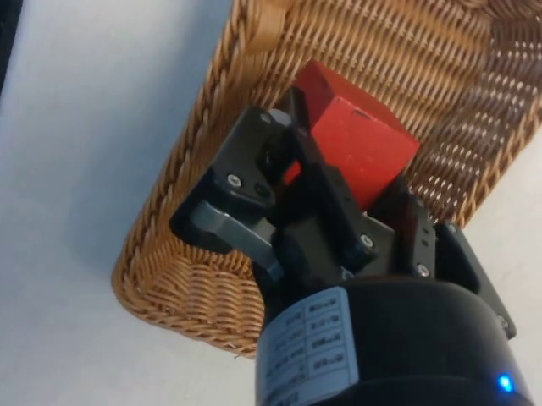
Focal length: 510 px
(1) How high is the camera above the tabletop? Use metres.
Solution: ~0.343 m
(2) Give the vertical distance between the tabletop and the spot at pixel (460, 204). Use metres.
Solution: ~0.063 m
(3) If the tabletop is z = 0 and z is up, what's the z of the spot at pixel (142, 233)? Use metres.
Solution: ~0.060 m
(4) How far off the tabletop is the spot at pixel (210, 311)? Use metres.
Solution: ~0.047 m
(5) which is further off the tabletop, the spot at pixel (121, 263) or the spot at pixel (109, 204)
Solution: the spot at pixel (121, 263)
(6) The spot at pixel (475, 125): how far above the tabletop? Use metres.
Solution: ~0.035 m
